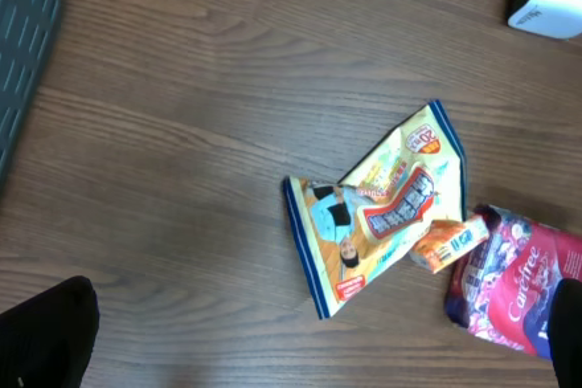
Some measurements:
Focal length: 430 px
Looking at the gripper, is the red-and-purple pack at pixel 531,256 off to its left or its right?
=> Right.
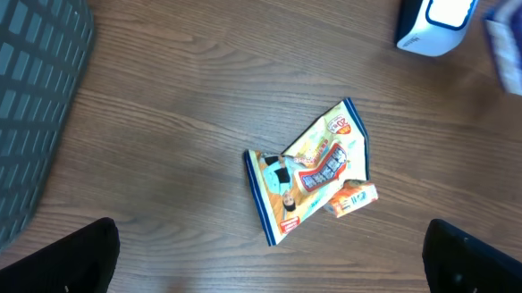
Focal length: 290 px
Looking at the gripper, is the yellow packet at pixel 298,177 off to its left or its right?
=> Right.
